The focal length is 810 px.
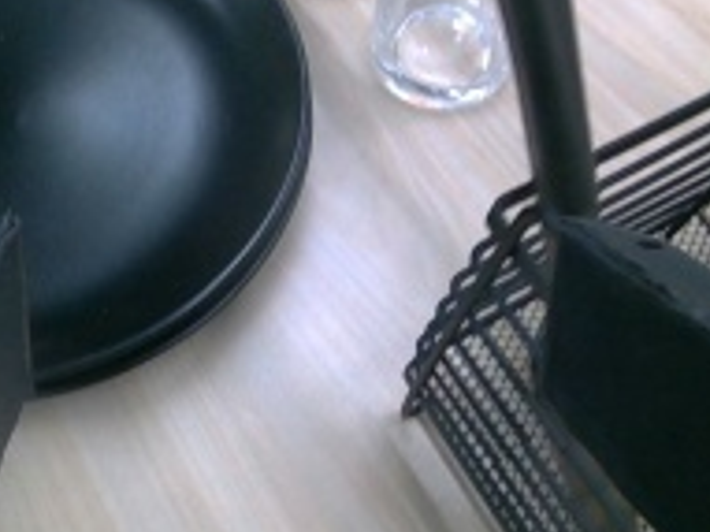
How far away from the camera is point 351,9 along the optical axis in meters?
0.342

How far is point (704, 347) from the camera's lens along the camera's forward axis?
0.265 ft

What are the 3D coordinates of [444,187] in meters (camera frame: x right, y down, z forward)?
(0.032, -0.030, 0.311)

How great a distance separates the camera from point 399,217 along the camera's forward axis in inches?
11.99

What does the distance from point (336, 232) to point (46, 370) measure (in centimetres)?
11.7

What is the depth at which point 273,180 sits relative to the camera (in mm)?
267

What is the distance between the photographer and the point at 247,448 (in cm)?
26.5

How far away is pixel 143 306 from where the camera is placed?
246 mm

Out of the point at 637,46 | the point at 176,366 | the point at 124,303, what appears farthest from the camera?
the point at 637,46

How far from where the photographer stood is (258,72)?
0.291 m

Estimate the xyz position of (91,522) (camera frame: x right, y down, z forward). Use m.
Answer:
(-0.083, 0.081, 0.249)

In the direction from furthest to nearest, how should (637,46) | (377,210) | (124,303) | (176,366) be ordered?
(637,46) > (377,210) > (176,366) > (124,303)

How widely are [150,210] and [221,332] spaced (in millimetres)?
49

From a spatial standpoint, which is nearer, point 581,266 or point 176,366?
point 581,266

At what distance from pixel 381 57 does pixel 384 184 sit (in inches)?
1.99

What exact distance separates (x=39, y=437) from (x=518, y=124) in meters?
0.212

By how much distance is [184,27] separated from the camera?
1.002 ft

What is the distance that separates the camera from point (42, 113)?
291 millimetres

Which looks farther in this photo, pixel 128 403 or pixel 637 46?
pixel 637 46

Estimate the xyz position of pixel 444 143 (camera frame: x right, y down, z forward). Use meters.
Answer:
(0.033, -0.048, 0.319)

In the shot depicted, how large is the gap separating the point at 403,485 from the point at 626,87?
18.4 cm

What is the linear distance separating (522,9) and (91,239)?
0.179 meters

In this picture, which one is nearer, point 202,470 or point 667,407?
point 667,407
